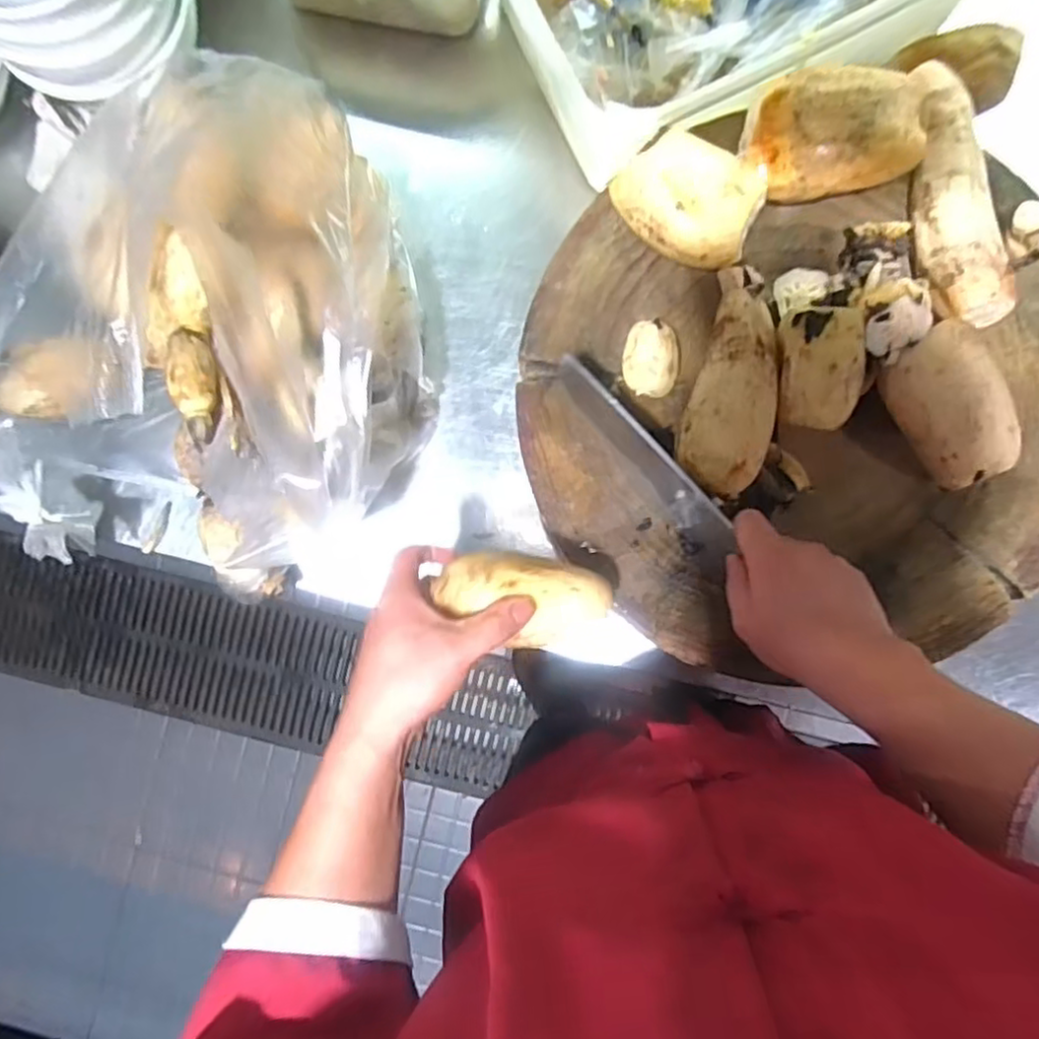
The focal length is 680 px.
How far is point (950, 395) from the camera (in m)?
0.487
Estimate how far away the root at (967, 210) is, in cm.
50.9
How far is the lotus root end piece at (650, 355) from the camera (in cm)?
53.8
